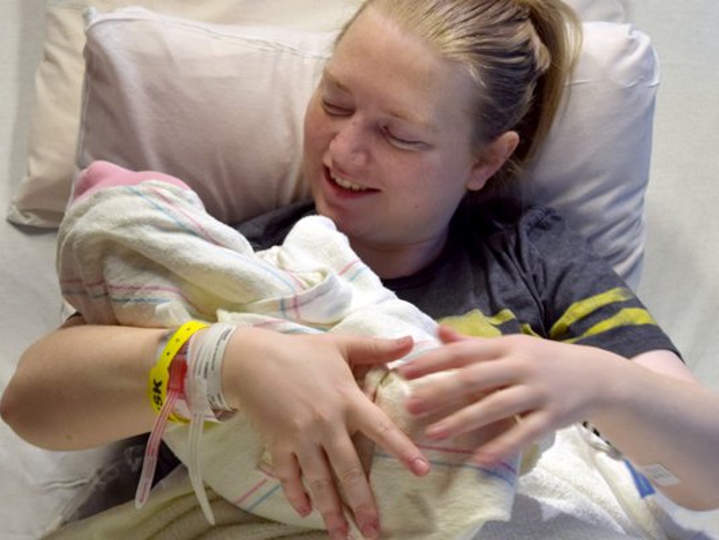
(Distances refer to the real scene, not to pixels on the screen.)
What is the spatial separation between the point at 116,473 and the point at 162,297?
0.32 metres

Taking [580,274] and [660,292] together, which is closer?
[580,274]

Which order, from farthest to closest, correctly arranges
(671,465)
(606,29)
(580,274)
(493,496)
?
(606,29), (580,274), (671,465), (493,496)

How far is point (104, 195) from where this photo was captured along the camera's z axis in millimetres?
1091

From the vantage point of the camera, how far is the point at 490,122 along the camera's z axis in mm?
1374

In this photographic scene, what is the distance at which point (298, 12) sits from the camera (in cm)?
181

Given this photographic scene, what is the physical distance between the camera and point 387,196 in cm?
132

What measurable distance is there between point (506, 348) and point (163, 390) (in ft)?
1.03

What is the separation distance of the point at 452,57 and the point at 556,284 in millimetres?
314

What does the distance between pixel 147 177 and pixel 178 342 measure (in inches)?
8.7

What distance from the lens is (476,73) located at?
4.33 feet

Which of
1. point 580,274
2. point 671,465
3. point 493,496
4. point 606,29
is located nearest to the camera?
point 493,496

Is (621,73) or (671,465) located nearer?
(671,465)

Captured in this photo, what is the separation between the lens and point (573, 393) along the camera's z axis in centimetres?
102

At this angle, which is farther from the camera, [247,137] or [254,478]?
[247,137]

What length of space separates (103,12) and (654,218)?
0.96 meters

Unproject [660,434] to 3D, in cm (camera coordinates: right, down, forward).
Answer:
(30, 16, 109)

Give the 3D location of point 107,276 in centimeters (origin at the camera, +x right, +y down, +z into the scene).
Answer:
(-25, 1, 108)

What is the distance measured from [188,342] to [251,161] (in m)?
0.57

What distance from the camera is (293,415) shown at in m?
0.96

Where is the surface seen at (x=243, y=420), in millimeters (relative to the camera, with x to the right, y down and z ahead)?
(-110, 143, 1042)

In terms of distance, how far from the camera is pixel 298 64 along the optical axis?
161 centimetres

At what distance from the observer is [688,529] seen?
1.23m
